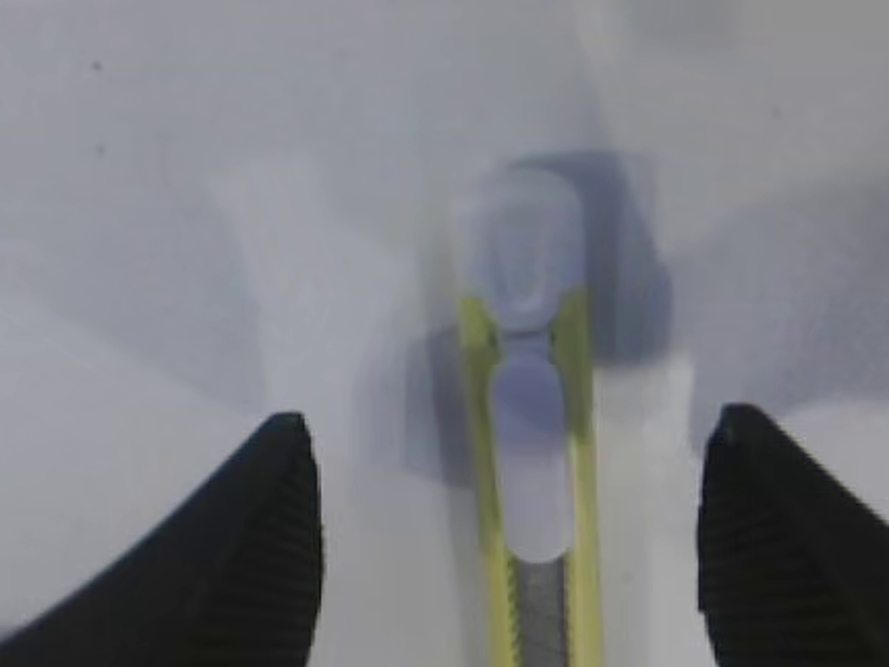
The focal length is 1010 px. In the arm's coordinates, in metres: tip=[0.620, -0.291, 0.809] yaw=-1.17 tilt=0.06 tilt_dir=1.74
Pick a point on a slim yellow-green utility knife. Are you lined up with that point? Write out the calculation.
Slim yellow-green utility knife: at (533, 599)
Spot straight below the gripper: (502, 439)
Gap right in the image ≈ 0.005 m
Gap up in the image ≈ -0.025 m
Image right, in the arm's axes = (cos(yaw), sin(yaw)) = (cos(-1.17), sin(-1.17)) = (0.390, -0.921)
Image up, in the arm's axes = (-sin(yaw), cos(yaw)) = (0.921, 0.390)
Move = gap right × image right + gap up × image up = 0.005 × (0.390, -0.921) + (-0.025) × (0.921, 0.390) = (-0.021, -0.014) m
Target = tip + move = (0.620, -0.291) + (-0.021, -0.014) = (0.599, -0.305) m
Length of the move = √((-0.021)² + (-0.014)²) = 0.025 m
Lined up (within 0.02 m)? 0.025 ≥ 0.02, so no
